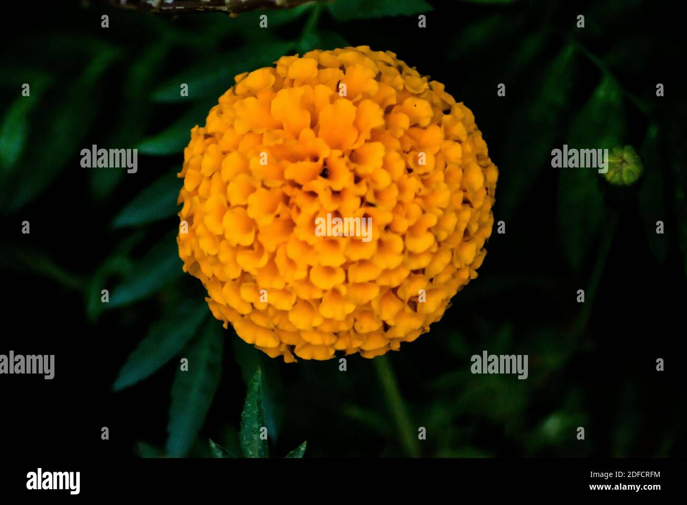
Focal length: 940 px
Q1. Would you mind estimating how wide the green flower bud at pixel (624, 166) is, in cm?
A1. about 1.0cm

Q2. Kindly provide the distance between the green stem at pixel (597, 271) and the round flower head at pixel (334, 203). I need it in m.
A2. about 0.084m

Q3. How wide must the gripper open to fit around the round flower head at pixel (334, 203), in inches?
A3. about 2.9in

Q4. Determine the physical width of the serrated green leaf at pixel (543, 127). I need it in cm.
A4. about 1.1cm

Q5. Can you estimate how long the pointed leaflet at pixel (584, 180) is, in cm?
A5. about 4.9cm

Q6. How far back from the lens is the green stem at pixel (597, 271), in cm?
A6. about 25.5cm

